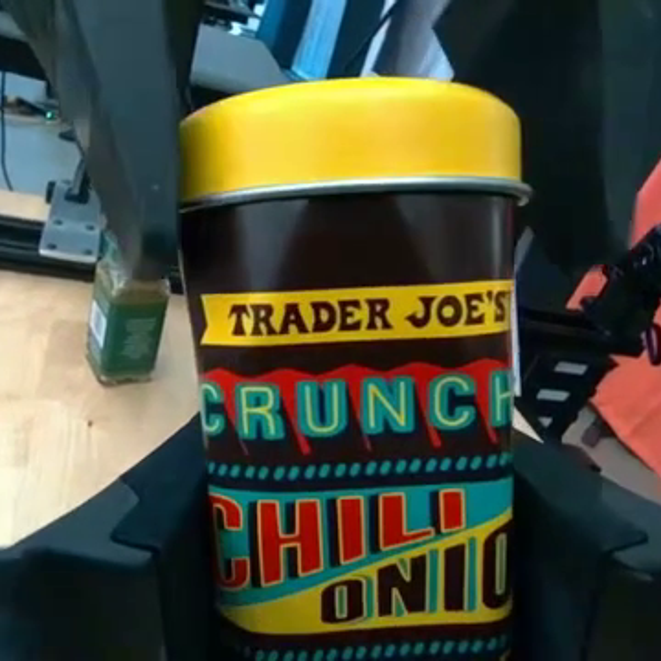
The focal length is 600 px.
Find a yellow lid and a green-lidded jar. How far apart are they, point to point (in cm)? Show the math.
Yellow lid: at (349, 129), depth ≈ 6.3 cm
Green-lidded jar: at (129, 300), depth ≈ 39.5 cm
Offset in the image plane ≈ 11.0 cm
Depth offset = 39.5 - 6.3 = 33.2 cm
Distance = √(offset in the image plane² + depth offset²) = √(11.0² + 33.2²) = 35.0 cm
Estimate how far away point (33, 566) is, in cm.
3.8
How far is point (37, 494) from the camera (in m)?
0.333
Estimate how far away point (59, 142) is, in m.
3.235
